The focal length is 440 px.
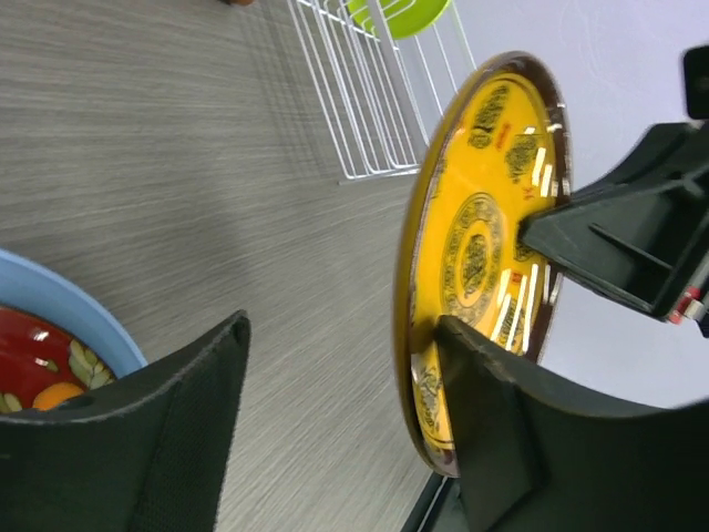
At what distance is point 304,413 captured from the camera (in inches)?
13.17

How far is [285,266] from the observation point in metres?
0.36

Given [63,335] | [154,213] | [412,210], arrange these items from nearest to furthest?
[412,210] < [63,335] < [154,213]

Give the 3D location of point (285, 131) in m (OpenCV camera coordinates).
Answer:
(-0.066, -0.129, 0.408)

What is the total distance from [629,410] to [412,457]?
0.42 m

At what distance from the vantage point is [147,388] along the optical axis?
0.08 m

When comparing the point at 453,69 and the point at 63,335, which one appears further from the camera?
the point at 453,69

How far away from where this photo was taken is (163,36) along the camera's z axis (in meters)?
0.32

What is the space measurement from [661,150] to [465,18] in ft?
2.06

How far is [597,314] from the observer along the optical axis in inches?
29.48

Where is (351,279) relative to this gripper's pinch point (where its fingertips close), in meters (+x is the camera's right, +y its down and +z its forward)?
(-0.001, -0.007, 0.285)

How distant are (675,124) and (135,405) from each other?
0.929ft

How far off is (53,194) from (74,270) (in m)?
0.04

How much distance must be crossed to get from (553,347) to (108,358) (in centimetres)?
77.5

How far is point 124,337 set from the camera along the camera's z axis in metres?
0.21

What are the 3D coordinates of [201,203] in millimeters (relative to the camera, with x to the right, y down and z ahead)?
(-109, -46, 306)

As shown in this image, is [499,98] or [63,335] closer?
[499,98]

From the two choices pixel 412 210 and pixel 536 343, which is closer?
pixel 412 210

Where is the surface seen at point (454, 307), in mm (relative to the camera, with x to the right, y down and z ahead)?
(38, 15, 166)

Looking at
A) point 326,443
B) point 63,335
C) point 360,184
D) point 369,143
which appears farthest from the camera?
point 369,143

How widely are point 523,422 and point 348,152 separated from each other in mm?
448

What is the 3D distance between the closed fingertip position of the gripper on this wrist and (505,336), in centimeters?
9.0

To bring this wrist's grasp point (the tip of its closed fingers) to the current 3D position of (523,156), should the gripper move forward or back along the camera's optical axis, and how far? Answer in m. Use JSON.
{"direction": "forward", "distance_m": 0.031}

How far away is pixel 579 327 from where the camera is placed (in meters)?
0.77

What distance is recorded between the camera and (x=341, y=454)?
1.175ft

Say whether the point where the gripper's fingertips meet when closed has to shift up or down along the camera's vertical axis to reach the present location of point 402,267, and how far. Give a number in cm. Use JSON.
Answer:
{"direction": "up", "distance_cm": 1.8}

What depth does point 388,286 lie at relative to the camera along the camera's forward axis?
1.614 feet
